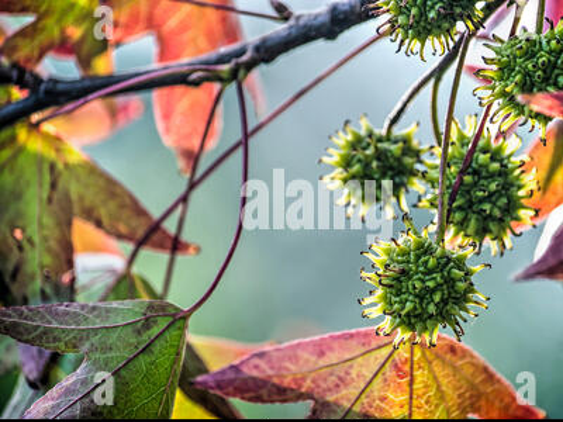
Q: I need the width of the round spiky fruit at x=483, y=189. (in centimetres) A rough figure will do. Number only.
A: 3
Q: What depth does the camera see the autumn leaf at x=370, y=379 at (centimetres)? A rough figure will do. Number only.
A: 26
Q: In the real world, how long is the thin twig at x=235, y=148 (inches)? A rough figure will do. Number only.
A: 4
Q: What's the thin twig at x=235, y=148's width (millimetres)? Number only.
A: 2
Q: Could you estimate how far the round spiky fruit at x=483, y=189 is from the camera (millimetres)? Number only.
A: 251
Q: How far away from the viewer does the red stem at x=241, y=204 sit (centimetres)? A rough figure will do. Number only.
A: 25
